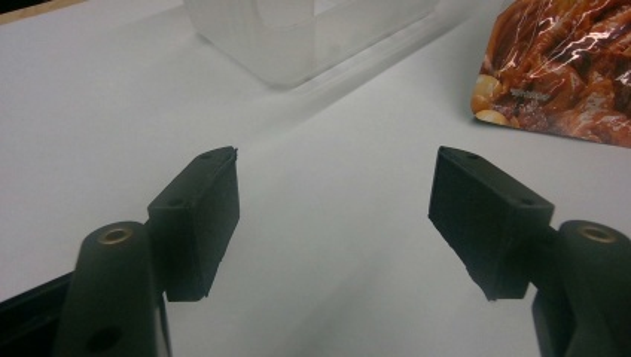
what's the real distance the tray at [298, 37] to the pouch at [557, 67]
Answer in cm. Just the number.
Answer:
18.6
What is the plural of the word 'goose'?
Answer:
The plural of 'goose' is 'geese'.
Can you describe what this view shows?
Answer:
Two gripper fingers reach in from the left and right over a pale, plain surface. Part of a translucent plastic container is at the top, and a packet with a glossy picture of food on it is in the upper right corner.
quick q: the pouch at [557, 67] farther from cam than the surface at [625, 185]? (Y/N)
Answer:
Y.
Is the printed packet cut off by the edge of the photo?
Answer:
Yes, it is.
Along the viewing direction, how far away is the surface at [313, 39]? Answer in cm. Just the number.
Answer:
22.2
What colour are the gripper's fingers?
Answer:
The gripper's fingers are black.
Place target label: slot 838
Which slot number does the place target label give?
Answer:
The label gives slot 838.
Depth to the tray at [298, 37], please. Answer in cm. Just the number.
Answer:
21.4
